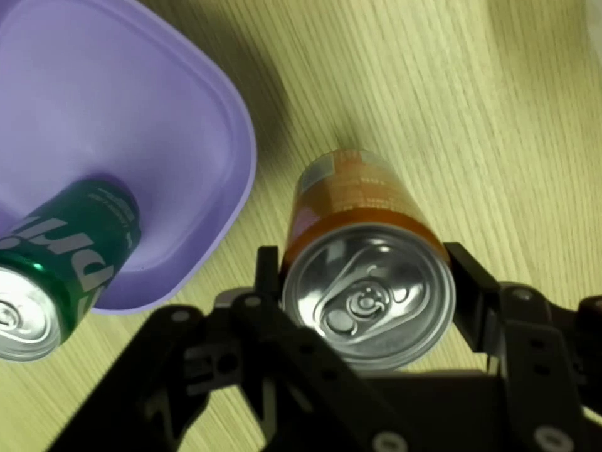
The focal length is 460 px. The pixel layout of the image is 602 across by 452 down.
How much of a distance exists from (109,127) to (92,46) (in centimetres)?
4.5

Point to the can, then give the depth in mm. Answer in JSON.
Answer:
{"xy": [359, 194], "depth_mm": 160}

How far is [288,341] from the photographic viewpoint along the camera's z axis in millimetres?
100

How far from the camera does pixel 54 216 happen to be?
228 millimetres

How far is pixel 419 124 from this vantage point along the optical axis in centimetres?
26.9

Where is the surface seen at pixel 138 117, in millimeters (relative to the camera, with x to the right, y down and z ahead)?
(-97, -65, 269)

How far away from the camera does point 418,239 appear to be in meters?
0.14

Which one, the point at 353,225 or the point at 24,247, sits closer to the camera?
the point at 353,225

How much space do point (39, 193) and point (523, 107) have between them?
0.30m

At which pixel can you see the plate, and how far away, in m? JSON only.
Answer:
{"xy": [71, 82], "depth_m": 0.262}

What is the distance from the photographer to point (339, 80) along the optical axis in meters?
0.26

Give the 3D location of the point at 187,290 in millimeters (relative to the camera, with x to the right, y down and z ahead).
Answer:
(-79, 45, 316)

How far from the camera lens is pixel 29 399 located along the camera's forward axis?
0.36 metres

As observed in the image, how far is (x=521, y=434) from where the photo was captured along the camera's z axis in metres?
0.07

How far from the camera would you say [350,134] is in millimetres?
272

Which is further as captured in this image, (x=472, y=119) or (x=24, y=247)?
(x=472, y=119)

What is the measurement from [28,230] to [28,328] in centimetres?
4.6

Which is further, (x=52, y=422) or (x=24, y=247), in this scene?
(x=52, y=422)

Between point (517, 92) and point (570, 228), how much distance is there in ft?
0.30
